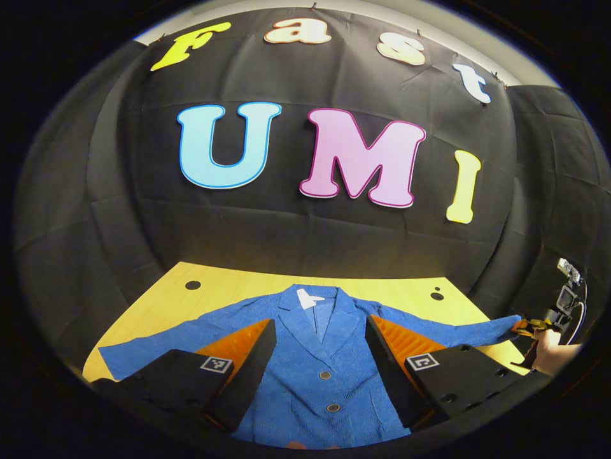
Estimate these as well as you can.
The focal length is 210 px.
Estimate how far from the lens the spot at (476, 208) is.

It's roughly 59.9 centimeters from the lens.

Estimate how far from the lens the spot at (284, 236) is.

It's roughly 64.3 centimeters from the lens.

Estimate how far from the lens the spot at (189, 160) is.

It's roughly 52.0 centimeters from the lens.

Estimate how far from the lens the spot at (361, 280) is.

It's roughly 69.6 centimeters from the lens.

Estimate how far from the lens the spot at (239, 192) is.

It's roughly 57.8 centimeters from the lens.

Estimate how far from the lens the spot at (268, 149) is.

It's roughly 52.9 centimeters from the lens.

